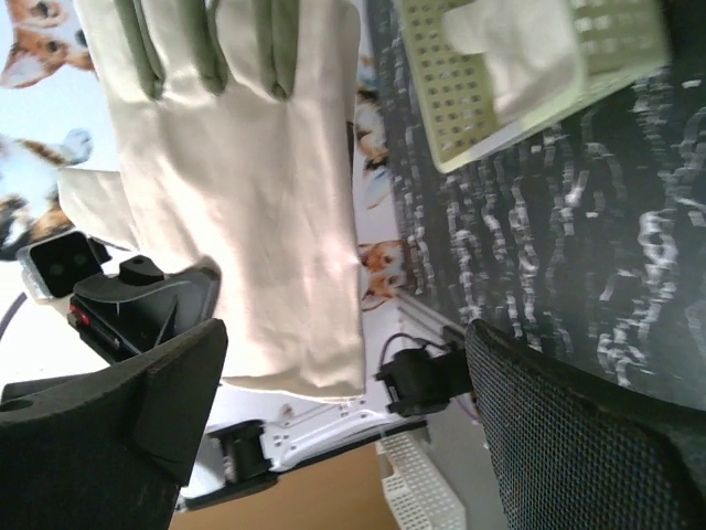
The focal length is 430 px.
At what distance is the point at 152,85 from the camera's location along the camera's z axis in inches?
9.12

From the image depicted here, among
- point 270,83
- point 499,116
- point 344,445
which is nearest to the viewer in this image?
point 270,83

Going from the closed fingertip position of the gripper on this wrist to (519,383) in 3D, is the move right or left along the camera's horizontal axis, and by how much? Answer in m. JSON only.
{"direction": "right", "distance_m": 0.042}

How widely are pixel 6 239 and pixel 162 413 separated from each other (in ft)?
2.685

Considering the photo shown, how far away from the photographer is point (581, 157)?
37.8 centimetres

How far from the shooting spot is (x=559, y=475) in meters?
0.082

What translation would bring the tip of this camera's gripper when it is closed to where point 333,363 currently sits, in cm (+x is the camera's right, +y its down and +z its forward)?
(-0.9, 3.4, 9.8)

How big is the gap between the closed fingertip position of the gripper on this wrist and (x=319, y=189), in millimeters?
104

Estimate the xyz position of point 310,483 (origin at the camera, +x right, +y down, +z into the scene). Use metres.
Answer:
(-0.112, 0.552, 1.114)

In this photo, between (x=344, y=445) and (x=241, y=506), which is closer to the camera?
(x=344, y=445)

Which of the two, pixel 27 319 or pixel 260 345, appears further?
pixel 27 319

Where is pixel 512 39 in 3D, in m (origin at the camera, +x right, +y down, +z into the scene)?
(0.145, -0.210, 0.391)

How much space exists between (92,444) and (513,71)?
424 millimetres

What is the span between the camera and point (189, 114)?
0.761 ft

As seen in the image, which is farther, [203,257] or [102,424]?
[203,257]

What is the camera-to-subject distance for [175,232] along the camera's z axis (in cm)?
24.2

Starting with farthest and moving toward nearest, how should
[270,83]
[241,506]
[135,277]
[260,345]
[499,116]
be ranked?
[241,506]
[499,116]
[135,277]
[260,345]
[270,83]

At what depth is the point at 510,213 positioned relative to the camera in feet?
1.628

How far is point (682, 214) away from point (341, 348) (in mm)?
262

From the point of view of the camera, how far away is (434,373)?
599 millimetres

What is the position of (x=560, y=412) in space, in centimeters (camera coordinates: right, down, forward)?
(4.0, 2.7, 8.2)

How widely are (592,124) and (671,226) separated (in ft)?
0.346

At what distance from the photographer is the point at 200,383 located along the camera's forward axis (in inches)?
4.78

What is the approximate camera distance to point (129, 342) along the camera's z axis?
0.904 ft

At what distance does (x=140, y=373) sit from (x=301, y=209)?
155 millimetres

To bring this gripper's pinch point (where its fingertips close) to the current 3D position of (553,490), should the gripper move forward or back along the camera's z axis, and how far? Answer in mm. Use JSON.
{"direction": "back", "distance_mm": 64}

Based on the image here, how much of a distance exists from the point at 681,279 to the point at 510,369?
292 mm
